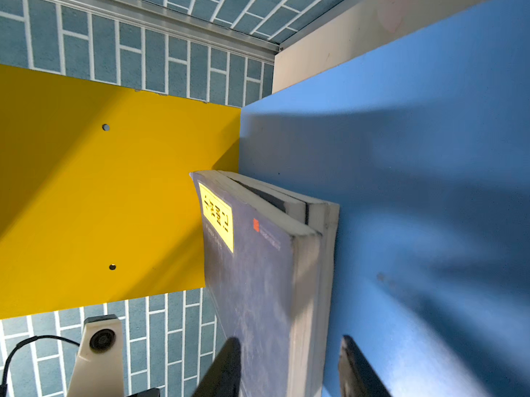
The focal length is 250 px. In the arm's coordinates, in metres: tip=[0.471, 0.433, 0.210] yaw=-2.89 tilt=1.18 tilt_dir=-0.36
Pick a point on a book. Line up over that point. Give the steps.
Book: pixel (268, 255)
Where the gripper would land: (371, 327)
Offset right in the picture ~ -0.023 m
Offset up in the picture ~ 0.031 m
Picture right, in the arm's axes = (cos(yaw), sin(yaw)) = (cos(-2.89), sin(-2.89)) = (-0.969, -0.249)
Picture up, in the arm's axes = (-sin(yaw), cos(yaw)) = (0.249, -0.969)
Move = offset right * picture right + offset up * picture up = -0.023 * (-0.969, -0.249) + 0.031 * (0.249, -0.969) = (0.030, -0.024) m
New position = tip + move = (0.471, 0.433) + (0.030, -0.024) = (0.501, 0.409) m
Length of the move = sqrt(0.030**2 + (-0.024)**2) = 0.038 m
Lined up before moving (within 0.02 m)? 0.038 >= 0.02, so no
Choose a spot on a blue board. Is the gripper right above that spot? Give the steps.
Blue board: pixel (461, 137)
Where the gripper would land: (371, 327)
Offset right in the picture ~ 0.045 m
Offset up in the picture ~ 0.071 m
Picture right, in the arm's axes = (cos(yaw), sin(yaw)) = (cos(-2.89), sin(-2.89)) = (-0.969, -0.249)
Picture up, in the arm's axes = (-sin(yaw), cos(yaw)) = (0.249, -0.969)
Move = offset right * picture right + offset up * picture up = 0.045 * (-0.969, -0.249) + 0.071 * (0.249, -0.969) = (-0.026, -0.080) m
New position = tip + move = (0.471, 0.433) + (-0.026, -0.080) = (0.445, 0.353) m
Length of the move = sqrt((-0.026)**2 + (-0.080)**2) = 0.084 m
Lined up (within 0.02 m)? 0.084 >= 0.02, so no
